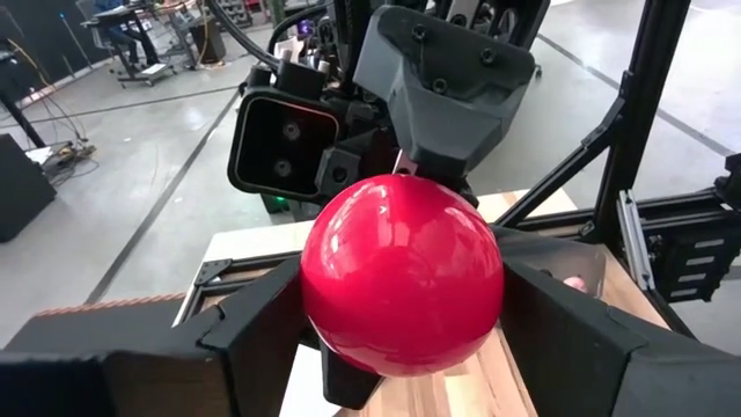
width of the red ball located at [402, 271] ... 5.2 centimetres
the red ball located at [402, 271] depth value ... 8.8 centimetres
